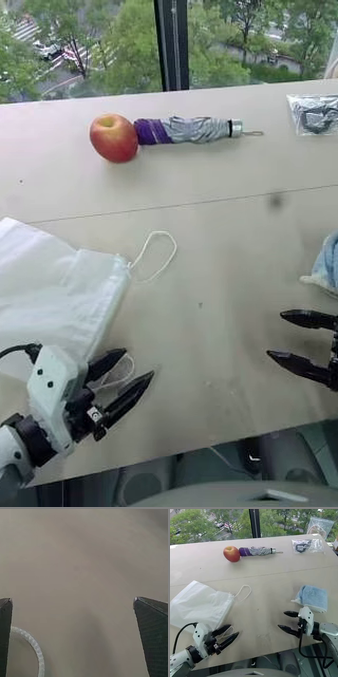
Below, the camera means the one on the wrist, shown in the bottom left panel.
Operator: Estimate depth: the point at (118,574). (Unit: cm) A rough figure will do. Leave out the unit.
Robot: 16
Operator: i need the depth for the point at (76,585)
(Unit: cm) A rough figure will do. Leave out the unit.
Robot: 14
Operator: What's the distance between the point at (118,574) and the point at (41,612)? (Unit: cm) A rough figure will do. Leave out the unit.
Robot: 6
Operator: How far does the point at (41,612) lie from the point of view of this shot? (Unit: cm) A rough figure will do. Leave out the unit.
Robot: 12
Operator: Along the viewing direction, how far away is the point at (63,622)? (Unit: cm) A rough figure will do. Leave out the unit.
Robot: 12
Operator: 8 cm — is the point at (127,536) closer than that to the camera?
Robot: No.
